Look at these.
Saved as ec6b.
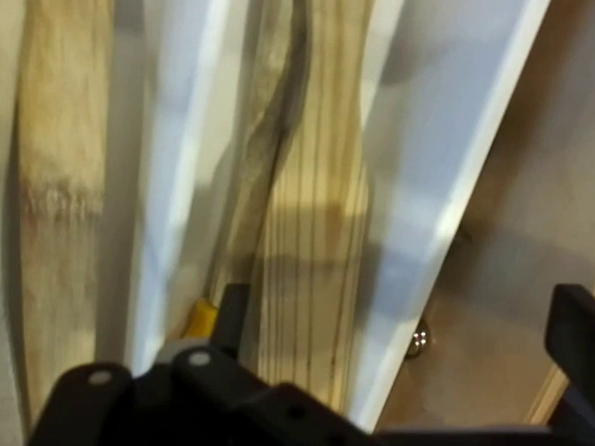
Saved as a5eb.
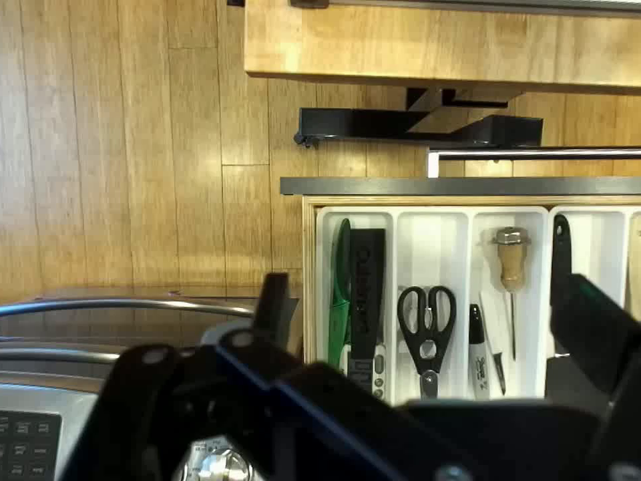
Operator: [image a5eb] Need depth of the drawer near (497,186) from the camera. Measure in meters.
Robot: About 0.542 meters
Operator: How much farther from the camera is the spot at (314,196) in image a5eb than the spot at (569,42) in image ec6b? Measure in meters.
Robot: 0.385 meters
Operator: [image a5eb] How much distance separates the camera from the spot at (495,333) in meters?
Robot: About 0.664 meters
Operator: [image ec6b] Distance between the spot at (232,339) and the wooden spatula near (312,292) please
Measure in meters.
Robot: About 0.078 meters
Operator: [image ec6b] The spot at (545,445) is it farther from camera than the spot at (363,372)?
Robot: No
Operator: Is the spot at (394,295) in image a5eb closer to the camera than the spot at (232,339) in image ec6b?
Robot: No
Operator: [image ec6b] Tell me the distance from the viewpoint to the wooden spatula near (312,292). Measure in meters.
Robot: About 0.200 meters
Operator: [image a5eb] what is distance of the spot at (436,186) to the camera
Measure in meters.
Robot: About 0.546 meters
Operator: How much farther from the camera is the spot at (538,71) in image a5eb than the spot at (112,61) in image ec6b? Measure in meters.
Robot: 0.332 meters
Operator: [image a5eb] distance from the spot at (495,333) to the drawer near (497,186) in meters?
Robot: About 0.227 meters
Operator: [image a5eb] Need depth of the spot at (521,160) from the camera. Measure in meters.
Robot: About 0.582 meters
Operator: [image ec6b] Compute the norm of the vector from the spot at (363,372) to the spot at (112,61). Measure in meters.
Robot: About 0.148 meters
